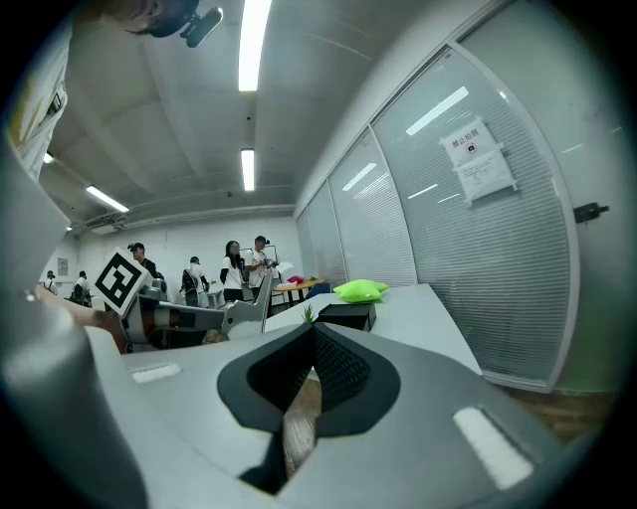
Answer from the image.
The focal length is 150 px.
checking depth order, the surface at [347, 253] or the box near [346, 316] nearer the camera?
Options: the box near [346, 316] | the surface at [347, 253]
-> the box near [346, 316]
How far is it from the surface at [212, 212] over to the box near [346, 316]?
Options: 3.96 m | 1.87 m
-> 3.96 m
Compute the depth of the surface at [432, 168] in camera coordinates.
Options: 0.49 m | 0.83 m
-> 0.83 m
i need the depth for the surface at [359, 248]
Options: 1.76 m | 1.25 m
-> 1.76 m
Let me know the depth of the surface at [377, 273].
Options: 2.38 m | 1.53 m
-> 1.53 m
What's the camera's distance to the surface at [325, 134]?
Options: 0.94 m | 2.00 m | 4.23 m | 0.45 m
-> 2.00 m
